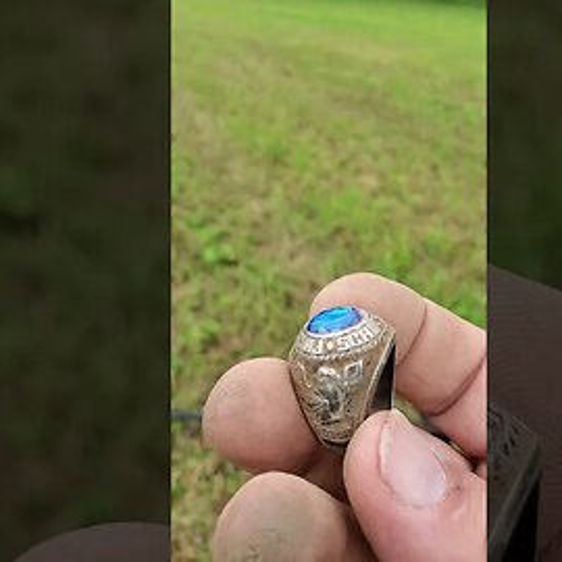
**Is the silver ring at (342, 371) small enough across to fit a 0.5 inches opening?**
no

